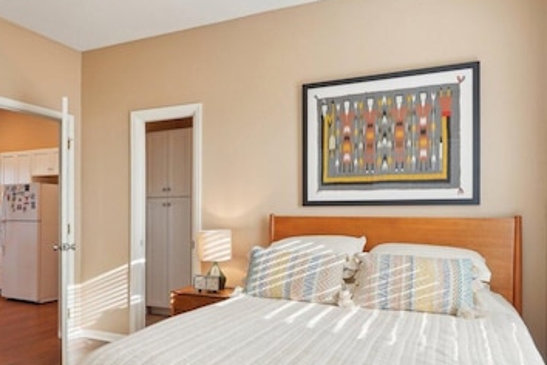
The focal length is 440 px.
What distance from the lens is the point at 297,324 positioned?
1924mm

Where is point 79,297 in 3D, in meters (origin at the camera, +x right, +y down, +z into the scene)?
(-1.87, 1.10, 4.03)

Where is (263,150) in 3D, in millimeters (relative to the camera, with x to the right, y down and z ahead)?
(-94, -237, 3455)

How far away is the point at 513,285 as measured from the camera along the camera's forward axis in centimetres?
273

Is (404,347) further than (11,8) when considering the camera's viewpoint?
No

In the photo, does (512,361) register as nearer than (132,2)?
Yes

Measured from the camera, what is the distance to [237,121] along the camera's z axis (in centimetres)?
356

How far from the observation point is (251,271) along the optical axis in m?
2.65

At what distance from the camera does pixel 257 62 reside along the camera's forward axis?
3.53m

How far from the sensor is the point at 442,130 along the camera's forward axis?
298cm

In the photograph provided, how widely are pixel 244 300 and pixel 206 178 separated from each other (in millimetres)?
1452

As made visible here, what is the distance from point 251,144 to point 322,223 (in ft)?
2.79

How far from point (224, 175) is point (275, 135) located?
0.53 m

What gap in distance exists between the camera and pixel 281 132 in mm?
3412

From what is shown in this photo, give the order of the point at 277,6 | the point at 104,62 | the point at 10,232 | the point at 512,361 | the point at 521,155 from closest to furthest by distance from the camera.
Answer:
the point at 512,361 → the point at 521,155 → the point at 277,6 → the point at 104,62 → the point at 10,232

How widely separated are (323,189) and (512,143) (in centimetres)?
118

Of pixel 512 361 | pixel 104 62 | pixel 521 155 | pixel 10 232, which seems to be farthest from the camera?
pixel 10 232

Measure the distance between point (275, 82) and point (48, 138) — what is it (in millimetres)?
4012

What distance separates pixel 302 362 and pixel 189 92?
2807 millimetres

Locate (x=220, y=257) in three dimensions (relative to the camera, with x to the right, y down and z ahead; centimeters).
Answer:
(-40, 55, 319)

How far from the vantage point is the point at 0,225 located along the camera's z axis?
18.9ft

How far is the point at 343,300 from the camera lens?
7.65ft

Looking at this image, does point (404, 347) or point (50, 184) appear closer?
point (404, 347)
